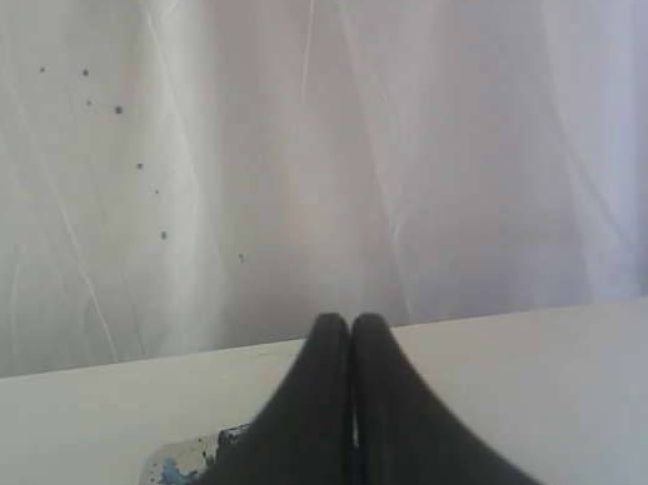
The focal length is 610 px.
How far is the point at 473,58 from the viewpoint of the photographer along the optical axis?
760 mm

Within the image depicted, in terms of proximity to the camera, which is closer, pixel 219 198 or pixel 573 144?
pixel 573 144

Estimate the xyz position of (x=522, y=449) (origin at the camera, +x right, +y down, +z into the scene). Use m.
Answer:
(0.177, 0.184, 0.565)

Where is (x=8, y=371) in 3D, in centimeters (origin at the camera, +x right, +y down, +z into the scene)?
(-50.0, 20.3, 101.6)

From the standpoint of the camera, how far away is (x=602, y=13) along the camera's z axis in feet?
2.361

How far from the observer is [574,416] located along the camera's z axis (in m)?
0.591

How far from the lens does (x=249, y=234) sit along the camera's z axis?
87.2 cm

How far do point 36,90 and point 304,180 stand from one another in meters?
0.390

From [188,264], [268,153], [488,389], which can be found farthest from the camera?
[188,264]

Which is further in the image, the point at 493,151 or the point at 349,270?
the point at 349,270

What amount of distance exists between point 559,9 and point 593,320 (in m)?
0.376

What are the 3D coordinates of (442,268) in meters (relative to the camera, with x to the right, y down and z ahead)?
(0.164, 0.035, 0.858)

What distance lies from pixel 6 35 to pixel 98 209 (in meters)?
0.262

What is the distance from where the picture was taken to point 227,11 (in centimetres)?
78.0

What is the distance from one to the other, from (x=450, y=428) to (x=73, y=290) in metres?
0.957

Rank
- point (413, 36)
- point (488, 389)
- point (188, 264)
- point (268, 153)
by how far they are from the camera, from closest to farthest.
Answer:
point (488, 389), point (413, 36), point (268, 153), point (188, 264)

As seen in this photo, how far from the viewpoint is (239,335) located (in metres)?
0.928

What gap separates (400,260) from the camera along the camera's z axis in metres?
0.861

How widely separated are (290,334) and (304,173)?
0.803ft

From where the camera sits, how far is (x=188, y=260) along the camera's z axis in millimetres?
901

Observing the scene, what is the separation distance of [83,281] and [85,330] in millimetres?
81

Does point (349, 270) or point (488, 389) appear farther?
point (349, 270)

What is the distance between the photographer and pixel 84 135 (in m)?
0.868
